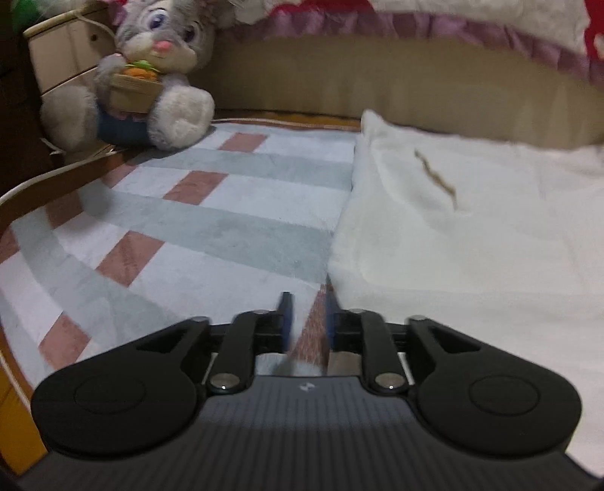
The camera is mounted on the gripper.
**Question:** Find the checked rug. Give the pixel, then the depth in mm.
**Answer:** (189, 234), 284 mm

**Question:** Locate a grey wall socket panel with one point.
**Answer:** This image doesn't seem to have a grey wall socket panel in it.

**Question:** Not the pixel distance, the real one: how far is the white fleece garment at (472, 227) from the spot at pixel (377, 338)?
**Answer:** It's about 241 mm.

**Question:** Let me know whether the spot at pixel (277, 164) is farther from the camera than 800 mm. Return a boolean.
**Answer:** False

